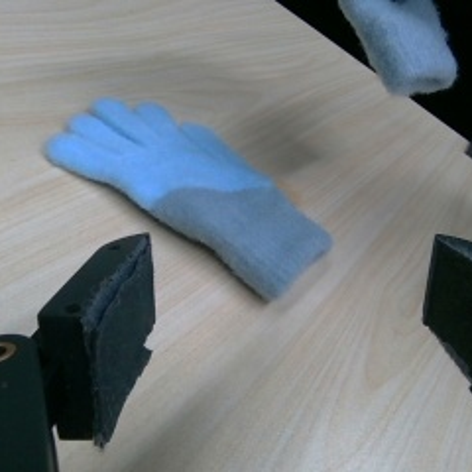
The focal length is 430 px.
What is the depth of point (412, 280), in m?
0.236
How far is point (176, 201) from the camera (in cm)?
18.0
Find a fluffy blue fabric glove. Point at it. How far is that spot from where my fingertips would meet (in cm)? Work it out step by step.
Where the fingertips would meet: pixel (290, 264), depth ≈ 11.4 cm
Fluffy blue fabric glove: pixel (162, 160), depth ≈ 20.0 cm
Forward = object depth - fingertip depth = 20.0 - 11.4 = 8.6 cm
Right of the fingertips ≈ -5.3 cm
Down from the fingertips ≈ -4.3 cm
Straight-line distance = √(forward² + right² + down²) = √(8.6² + (-5.3)² + (-4.3)²) = 11.0 cm
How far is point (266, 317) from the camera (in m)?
0.177
